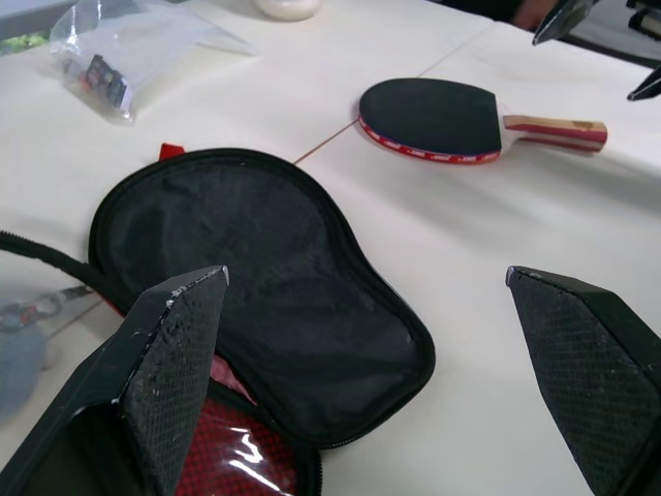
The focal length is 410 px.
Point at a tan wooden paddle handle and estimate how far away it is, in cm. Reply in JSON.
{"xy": [574, 134], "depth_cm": 39.7}
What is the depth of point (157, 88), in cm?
43.5
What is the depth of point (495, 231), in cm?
31.9
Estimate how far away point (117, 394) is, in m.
0.06
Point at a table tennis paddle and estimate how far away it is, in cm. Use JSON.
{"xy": [432, 119], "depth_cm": 41.1}
